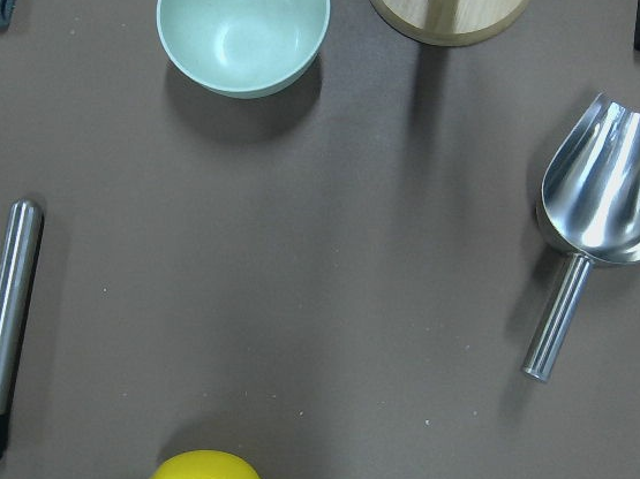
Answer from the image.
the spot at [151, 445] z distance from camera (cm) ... 41.7
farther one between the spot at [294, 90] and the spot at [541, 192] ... spot at [294, 90]
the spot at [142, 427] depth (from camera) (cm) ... 41.9
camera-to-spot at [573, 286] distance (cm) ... 37.4
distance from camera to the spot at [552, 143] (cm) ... 44.0
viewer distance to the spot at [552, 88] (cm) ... 44.7
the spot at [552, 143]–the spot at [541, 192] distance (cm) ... 6.9
